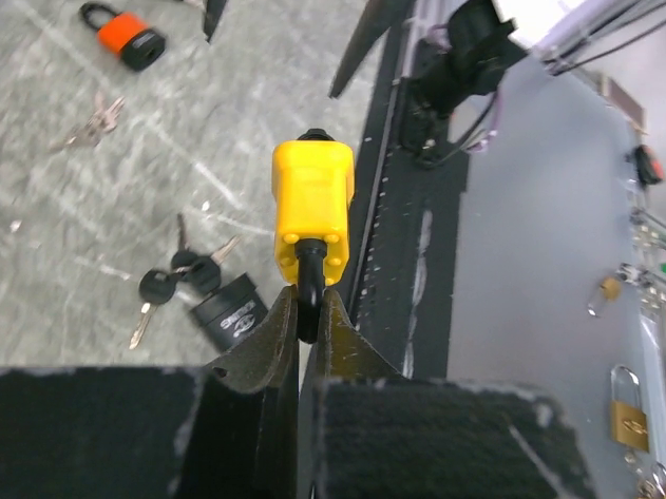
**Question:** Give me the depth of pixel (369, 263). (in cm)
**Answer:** 44.0 cm from the camera.

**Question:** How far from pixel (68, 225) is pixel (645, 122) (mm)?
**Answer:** Roughly 1082 mm.

